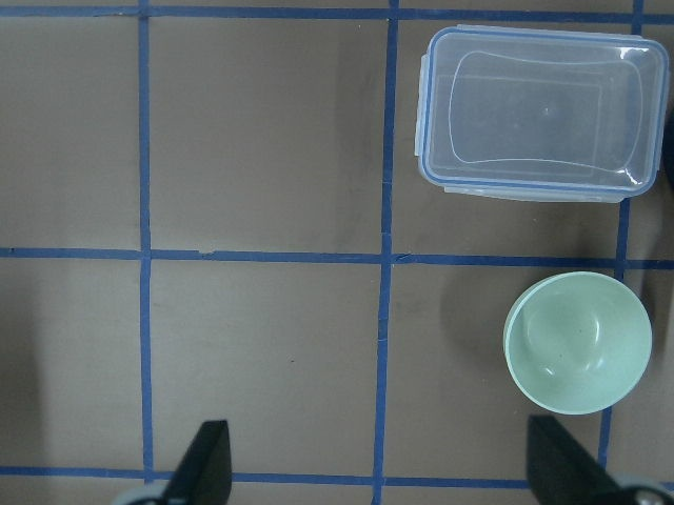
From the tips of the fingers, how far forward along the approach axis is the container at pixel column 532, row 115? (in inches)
10.9 in.
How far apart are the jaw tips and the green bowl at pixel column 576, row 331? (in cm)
40.9 cm.
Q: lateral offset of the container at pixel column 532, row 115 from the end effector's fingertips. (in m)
0.152 m to the right.
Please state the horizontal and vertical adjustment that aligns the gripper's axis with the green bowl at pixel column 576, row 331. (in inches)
9.0 in to the right, 2.4 in down.
